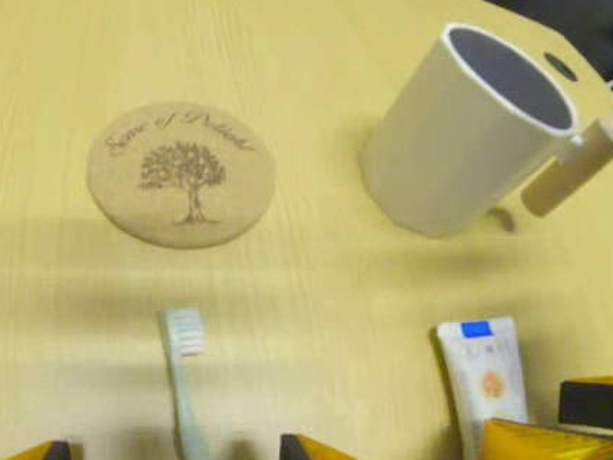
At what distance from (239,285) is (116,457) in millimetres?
102

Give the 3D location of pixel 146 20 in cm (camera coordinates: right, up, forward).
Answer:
(-10.5, 17.8, 29.1)

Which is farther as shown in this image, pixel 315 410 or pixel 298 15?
pixel 298 15

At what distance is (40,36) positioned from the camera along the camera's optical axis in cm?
25.2

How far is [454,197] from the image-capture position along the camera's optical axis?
23.3 centimetres

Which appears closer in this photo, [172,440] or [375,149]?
[172,440]

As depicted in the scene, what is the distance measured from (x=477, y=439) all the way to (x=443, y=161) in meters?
0.153

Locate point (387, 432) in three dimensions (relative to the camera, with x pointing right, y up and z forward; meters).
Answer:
(0.044, -0.104, 0.196)

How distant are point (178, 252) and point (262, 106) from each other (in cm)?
12.6

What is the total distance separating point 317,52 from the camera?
0.330 meters

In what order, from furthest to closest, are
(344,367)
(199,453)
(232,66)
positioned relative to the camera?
(232,66) → (344,367) → (199,453)

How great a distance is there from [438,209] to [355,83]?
137mm

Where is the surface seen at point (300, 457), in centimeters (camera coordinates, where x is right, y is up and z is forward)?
(0.2, -8.2, 13.1)

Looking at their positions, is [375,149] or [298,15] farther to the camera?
[298,15]

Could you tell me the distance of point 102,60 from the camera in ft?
0.835

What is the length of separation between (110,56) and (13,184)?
0.125m

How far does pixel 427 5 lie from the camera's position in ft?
1.601

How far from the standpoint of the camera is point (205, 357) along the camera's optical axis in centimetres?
18.4

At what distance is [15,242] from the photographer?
0.581 feet

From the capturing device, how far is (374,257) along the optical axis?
0.244 metres

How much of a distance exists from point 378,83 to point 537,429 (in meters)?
0.276

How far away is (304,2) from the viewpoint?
0.378 metres

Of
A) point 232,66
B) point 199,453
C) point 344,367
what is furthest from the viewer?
point 232,66
